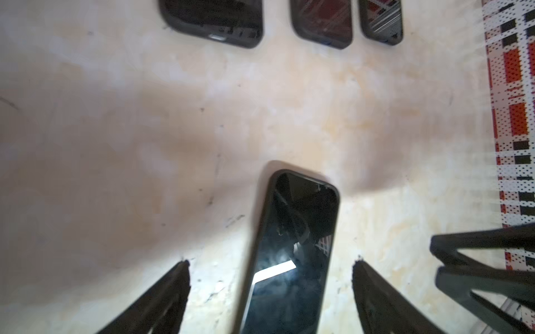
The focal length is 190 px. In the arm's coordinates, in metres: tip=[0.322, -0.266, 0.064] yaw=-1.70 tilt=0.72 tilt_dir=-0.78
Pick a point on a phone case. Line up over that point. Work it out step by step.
Phone case: pixel (259, 233)
Where the gripper would land: (234, 243)
Gap right in the picture ~ 0.018 m
Gap up in the picture ~ 0.005 m
Picture right, in the arm's axes = (cos(yaw), sin(yaw)) = (cos(-1.70), sin(-1.70)) = (-0.129, -0.992)
Picture up, in the arm's axes = (-sin(yaw), cos(yaw)) = (0.992, -0.129)
Move = gap right * picture right + gap up * picture up = 0.018 * (-0.129, -0.992) + 0.005 * (0.992, -0.129) = (0.003, -0.019) m
Goal = tip + move = (0.322, -0.266) + (0.003, -0.019) = (0.325, -0.285) m
Length of the move = sqrt(0.003**2 + (-0.019)**2) = 0.019 m
Already lined up (within 0.02 m)? 0.019 < 0.02, so yes
